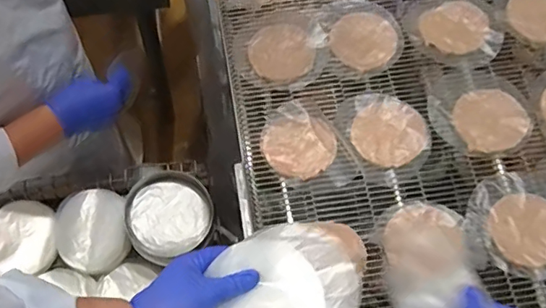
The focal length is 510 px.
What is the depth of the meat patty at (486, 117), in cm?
61.9
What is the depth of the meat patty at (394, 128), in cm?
61.7
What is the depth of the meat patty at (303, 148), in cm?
61.6
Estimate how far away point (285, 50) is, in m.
0.662
